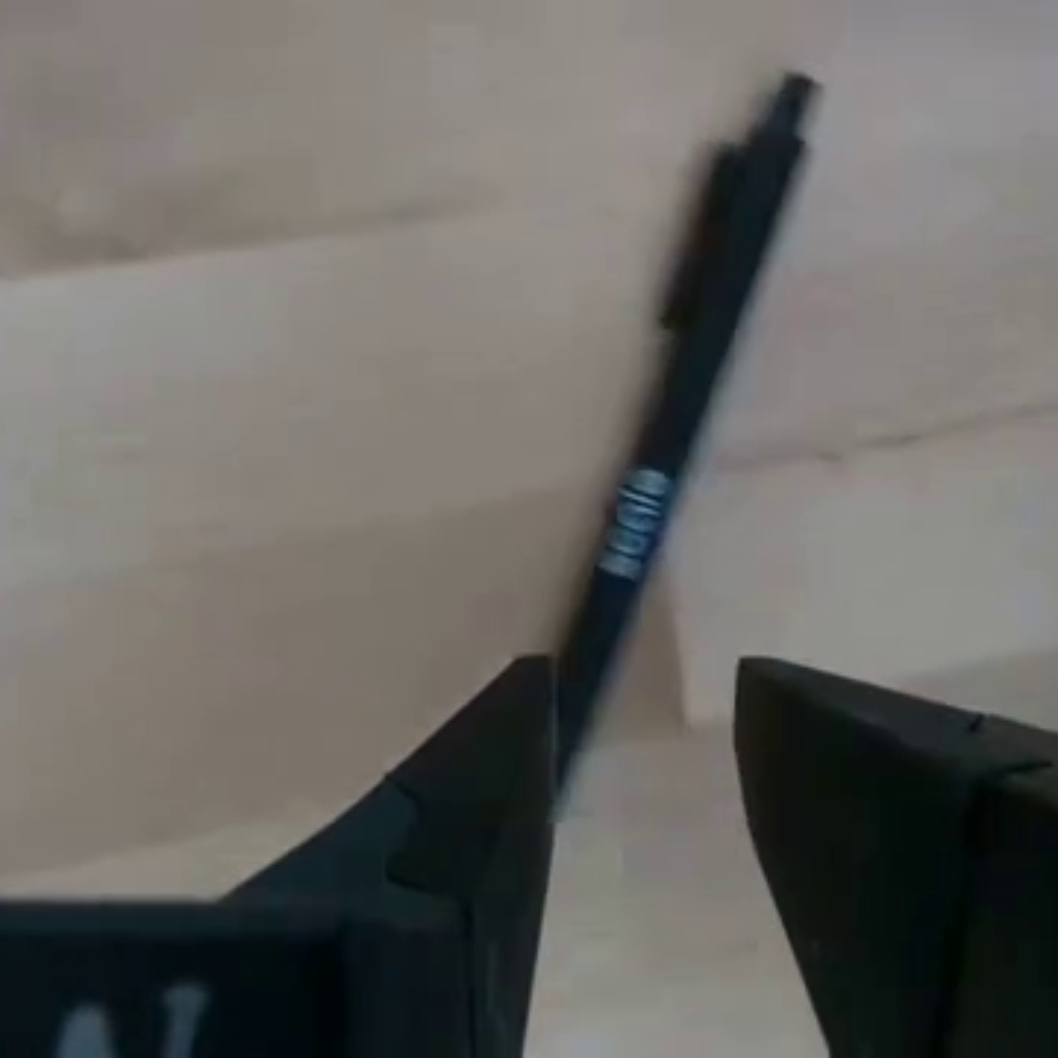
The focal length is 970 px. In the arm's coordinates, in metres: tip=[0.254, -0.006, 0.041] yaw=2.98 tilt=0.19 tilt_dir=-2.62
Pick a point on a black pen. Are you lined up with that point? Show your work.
Black pen: pixel (665, 483)
Spot straight below the gripper: (594, 562)
Offset right in the image ≈ 0.011 m
Offset up in the image ≈ 0.013 m
Image right, in the arm's axes = (cos(yaw), sin(yaw)) = (cos(2.98), sin(2.98)) = (-0.987, 0.161)
Image up, in the arm's axes = (-sin(yaw), cos(yaw)) = (-0.161, -0.987)
Move = offset right * image right + offset up * image up = 0.011 * (-0.987, 0.161) + 0.013 * (-0.161, -0.987) = (-0.013, -0.011) m
New position = tip + move = (0.254, -0.006) + (-0.013, -0.011) = (0.241, -0.017) m
Length of the move = sqrt((-0.013)^2 + (-0.011)^2) = 0.017 m
Lined up (within 0.02 m)? 0.017 < 0.02, so yes
